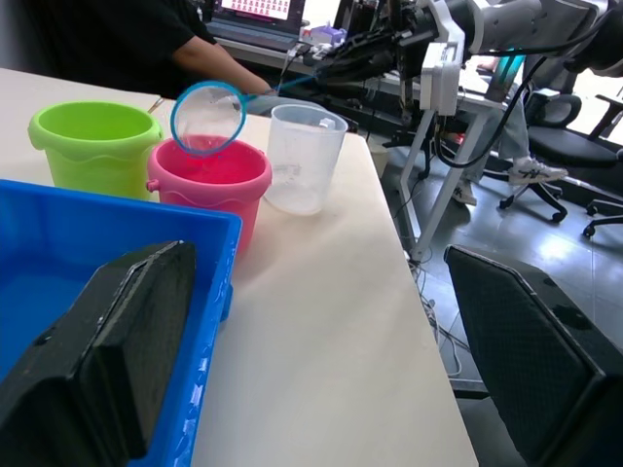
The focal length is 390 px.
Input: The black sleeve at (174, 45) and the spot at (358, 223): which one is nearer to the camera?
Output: spot at (358, 223)
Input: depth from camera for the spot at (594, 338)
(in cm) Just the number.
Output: 6.1
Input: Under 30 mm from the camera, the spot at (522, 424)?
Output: no
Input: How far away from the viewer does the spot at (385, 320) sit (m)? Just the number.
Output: 0.328
